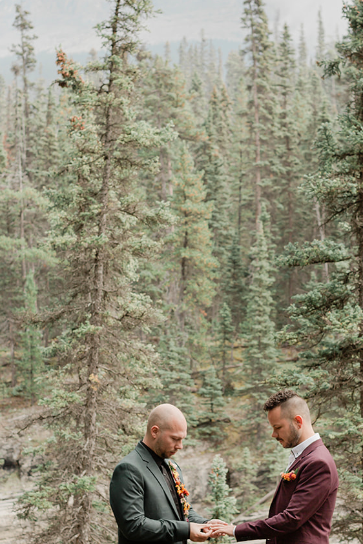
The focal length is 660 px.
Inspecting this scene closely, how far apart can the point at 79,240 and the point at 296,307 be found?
16.3 ft

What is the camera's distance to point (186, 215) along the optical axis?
3193 centimetres

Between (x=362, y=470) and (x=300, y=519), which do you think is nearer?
(x=300, y=519)

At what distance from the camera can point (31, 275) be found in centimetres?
3416

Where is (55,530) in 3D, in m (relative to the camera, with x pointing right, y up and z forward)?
(-2.46, -5.04, 12.72)

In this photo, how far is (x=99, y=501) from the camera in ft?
41.3

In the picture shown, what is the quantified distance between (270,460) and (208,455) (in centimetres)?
566

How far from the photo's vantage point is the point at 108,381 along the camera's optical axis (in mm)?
13515

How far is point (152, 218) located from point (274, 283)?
22.9 metres

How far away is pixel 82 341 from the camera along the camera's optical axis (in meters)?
13.5

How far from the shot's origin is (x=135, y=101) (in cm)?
1492

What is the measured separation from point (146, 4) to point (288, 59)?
117 feet

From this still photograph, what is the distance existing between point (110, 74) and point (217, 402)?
1954 centimetres

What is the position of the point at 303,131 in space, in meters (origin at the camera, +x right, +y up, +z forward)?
(8.37, 9.63, 45.08)

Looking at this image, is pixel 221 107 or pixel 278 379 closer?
pixel 278 379

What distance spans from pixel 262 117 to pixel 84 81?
1177 inches

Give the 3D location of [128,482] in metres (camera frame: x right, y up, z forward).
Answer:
(-0.31, -1.26, 3.89)

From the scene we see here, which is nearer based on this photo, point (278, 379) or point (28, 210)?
point (278, 379)

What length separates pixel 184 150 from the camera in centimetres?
3301

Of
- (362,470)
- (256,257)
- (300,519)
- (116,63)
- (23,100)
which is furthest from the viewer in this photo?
(23,100)

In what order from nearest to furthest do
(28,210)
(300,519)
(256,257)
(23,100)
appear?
1. (300,519)
2. (256,257)
3. (28,210)
4. (23,100)

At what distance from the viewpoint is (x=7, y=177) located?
38.6m

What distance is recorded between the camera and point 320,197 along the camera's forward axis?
10.9 m
